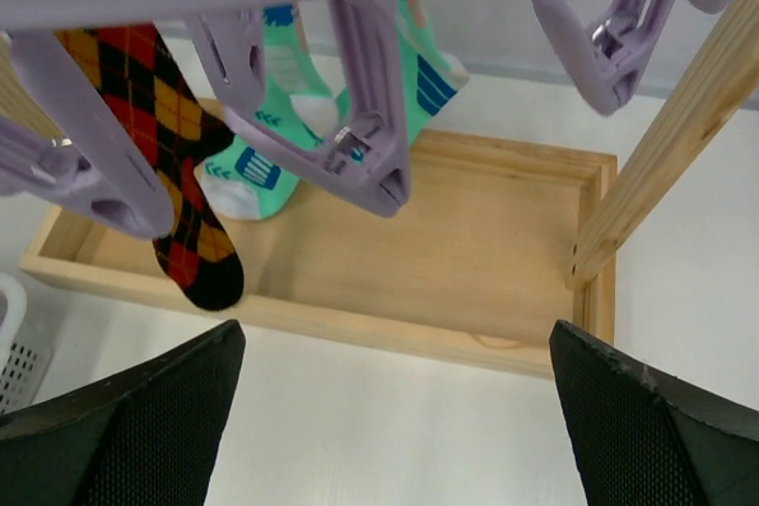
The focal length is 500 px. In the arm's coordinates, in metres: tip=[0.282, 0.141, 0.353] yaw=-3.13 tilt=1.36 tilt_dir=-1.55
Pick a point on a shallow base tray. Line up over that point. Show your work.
Shallow base tray: at (459, 245)
Where the gripper would land: (408, 462)
Offset right in the image: about 0.055 m
Offset up in the image: about 0.215 m
Image right, in the arm's axes = (cos(yaw), sin(yaw)) = (cos(-3.13), sin(-3.13)) = (-1.000, -0.012)
Image up, in the arm's axes = (-sin(yaw), cos(yaw)) = (0.012, -1.000)
Move = offset right * image right + offset up * image up = 0.055 * (-1.000, -0.012) + 0.215 * (0.012, -1.000) = (-0.052, -0.216) m
Target = tip + move = (0.282, 0.141) + (-0.052, -0.216) = (0.230, -0.075) m
Length of the move = sqrt((-0.052)^2 + (-0.216)^2) = 0.222 m
Lined up before moving (within 0.02 m)? 0.222 >= 0.02, so no
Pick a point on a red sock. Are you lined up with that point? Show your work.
Red sock: at (172, 143)
Where the gripper would land: (408, 462)
Offset right in the image: about -0.176 m
Offset up in the image: about 0.202 m
Image right, in the arm's axes = (cos(yaw), sin(yaw)) = (cos(-3.13), sin(-3.13)) = (-1.000, -0.012)
Image up, in the arm's axes = (-sin(yaw), cos(yaw)) = (0.012, -1.000)
Move = offset right * image right + offset up * image up = -0.176 * (-1.000, -0.012) + 0.202 * (0.012, -1.000) = (0.178, -0.200) m
Target = tip + move = (0.282, 0.141) + (0.178, -0.200) = (0.460, -0.059) m
Length of the move = sqrt(0.178^2 + (-0.200)^2) = 0.268 m
Lined up (within 0.02 m)? 0.268 >= 0.02, so no
